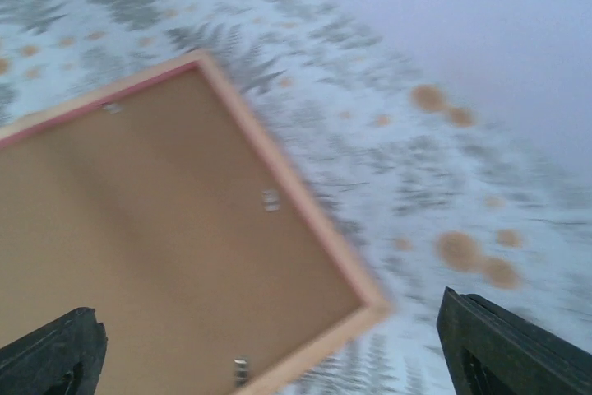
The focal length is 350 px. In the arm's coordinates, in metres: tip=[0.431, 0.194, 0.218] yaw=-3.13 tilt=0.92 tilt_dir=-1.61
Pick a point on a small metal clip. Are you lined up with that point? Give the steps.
Small metal clip: pixel (240, 361)
Where the gripper would land if lowered vertically: (259, 362)
Gap right in the picture ≈ -0.015 m
Gap up in the picture ≈ 0.000 m
Picture right, in the arm's axes = (cos(yaw), sin(yaw)) = (cos(-3.13), sin(-3.13)) = (-1.000, -0.012)
Picture up, in the arm's axes = (-sin(yaw), cos(yaw)) = (0.012, -1.000)
Move = gap right * picture right + gap up * picture up = -0.015 * (-1.000, -0.012) + 0.000 * (0.012, -1.000) = (0.015, 0.000) m
New position = tip + move = (0.431, 0.194) + (0.015, 0.000) = (0.446, 0.194) m
Length of the move = sqrt(0.015^2 + 0.000^2) = 0.015 m
Lined up (within 0.02 m)? 0.015 < 0.02, so yes
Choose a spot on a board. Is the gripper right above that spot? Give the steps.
Board: pixel (126, 206)
Where the gripper would land if lowered vertically: (259, 362)
Gap right in the picture ≈ -0.126 m
Gap up in the picture ≈ 0.131 m
Picture right, in the arm's axes = (cos(yaw), sin(yaw)) = (cos(-3.13), sin(-3.13)) = (-1.000, -0.012)
Picture up, in the arm's axes = (-sin(yaw), cos(yaw)) = (0.012, -1.000)
Move = gap right * picture right + gap up * picture up = -0.126 * (-1.000, -0.012) + 0.131 * (0.012, -1.000) = (0.128, -0.129) m
New position = tip + move = (0.431, 0.194) + (0.128, -0.129) = (0.559, 0.065) m
Length of the move = sqrt(0.128^2 + (-0.129)^2) = 0.182 m
Lined up (within 0.02 m)? 0.182 >= 0.02, so no
